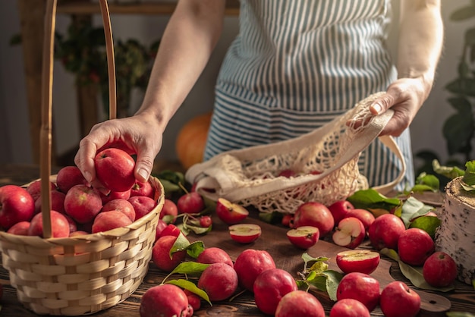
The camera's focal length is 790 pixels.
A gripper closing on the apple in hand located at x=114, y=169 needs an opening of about 6 cm.
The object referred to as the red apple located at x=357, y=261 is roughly 6 cm long.
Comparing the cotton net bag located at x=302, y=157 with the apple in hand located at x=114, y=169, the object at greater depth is the cotton net bag.
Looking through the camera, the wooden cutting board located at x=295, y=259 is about 119 cm away.
